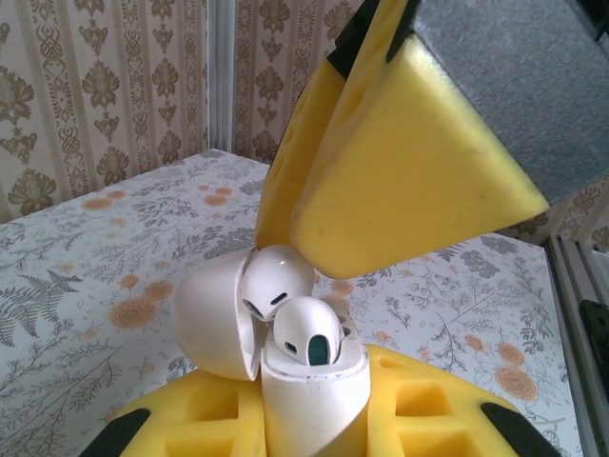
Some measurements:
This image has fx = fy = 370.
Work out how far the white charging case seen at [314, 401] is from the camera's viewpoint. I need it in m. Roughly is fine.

0.06 metres.

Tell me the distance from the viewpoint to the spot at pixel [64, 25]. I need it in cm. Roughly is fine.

51 centimetres.

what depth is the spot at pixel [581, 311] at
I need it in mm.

481 millimetres.

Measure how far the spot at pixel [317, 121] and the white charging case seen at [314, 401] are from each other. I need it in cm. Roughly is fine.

8 centimetres.

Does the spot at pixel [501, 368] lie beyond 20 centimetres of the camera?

Yes.

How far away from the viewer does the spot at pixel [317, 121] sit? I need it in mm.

106 millimetres.

